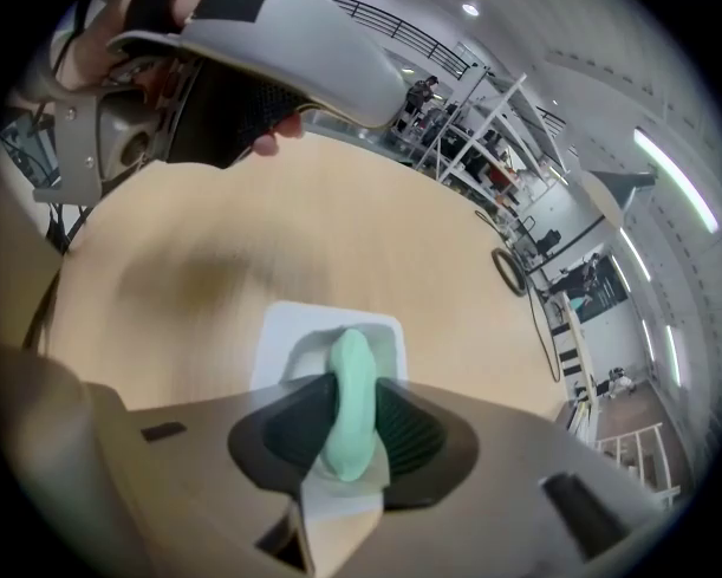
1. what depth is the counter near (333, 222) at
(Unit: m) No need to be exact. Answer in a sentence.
In camera coordinates, the counter near (333, 222) has a depth of 0.25 m.
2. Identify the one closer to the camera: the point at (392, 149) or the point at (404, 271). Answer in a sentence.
Of the point at (392, 149) and the point at (404, 271), nearest the camera position is the point at (404, 271).
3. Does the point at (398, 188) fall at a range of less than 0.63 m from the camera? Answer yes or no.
Yes
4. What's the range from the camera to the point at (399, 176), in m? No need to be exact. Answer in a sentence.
The range from the camera to the point at (399, 176) is 0.43 m.
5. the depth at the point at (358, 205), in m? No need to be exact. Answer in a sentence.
The point at (358, 205) has a depth from the camera of 0.29 m.
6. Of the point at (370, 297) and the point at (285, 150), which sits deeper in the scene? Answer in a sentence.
Looking at the point at (370, 297) and the point at (285, 150), the one further back is the point at (285, 150).
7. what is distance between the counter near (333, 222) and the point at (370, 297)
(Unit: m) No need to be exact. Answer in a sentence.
The point at (370, 297) lies at a distance from the counter near (333, 222) of about 0.12 m.
